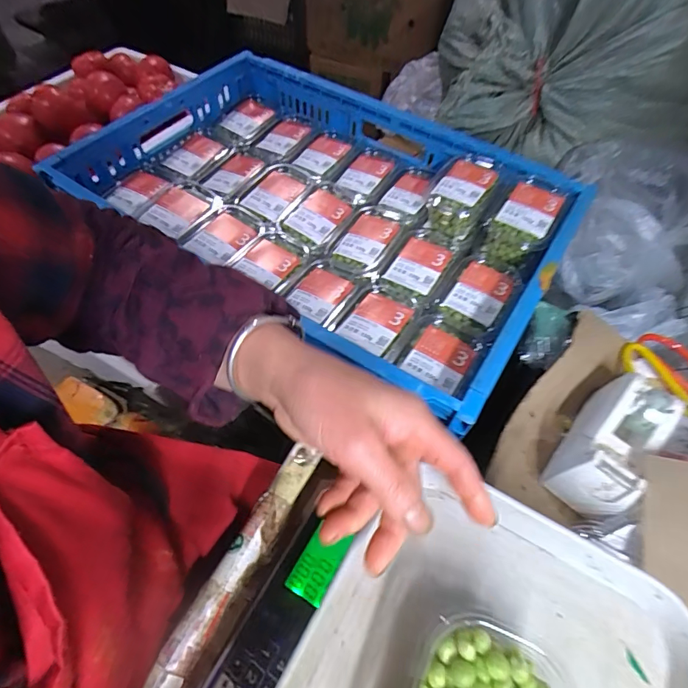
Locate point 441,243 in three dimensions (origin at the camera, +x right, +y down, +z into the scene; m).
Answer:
(0.132, -0.136, 0.579)

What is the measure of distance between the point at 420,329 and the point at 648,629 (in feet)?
1.03

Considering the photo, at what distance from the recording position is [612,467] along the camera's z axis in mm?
351

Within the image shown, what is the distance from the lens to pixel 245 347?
256 millimetres

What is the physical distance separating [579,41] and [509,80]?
3.60 inches

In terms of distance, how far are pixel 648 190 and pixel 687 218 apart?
66 millimetres

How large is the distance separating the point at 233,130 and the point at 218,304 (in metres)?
0.57

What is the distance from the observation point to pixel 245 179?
25.07 inches

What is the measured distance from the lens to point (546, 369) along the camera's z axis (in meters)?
0.45

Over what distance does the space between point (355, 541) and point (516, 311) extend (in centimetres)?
28.5

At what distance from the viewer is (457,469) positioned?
24.3cm

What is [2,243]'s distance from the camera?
0.758 ft

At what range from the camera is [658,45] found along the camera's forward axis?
1.789ft

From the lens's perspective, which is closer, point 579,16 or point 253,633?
point 253,633

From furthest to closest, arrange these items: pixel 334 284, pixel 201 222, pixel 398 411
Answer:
pixel 201 222 > pixel 334 284 > pixel 398 411

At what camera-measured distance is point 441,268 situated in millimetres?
548

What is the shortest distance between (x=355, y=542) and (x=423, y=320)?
28.5 centimetres

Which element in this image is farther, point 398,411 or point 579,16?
point 579,16

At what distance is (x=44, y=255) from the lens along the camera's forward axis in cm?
25.3

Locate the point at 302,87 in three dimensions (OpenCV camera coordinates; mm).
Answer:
(-69, -428, 709)

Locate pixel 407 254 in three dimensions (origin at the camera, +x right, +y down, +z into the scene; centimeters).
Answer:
(8.4, -11.8, 56.4)

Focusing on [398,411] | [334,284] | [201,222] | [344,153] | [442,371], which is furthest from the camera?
[344,153]

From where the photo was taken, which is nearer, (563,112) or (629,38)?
(629,38)
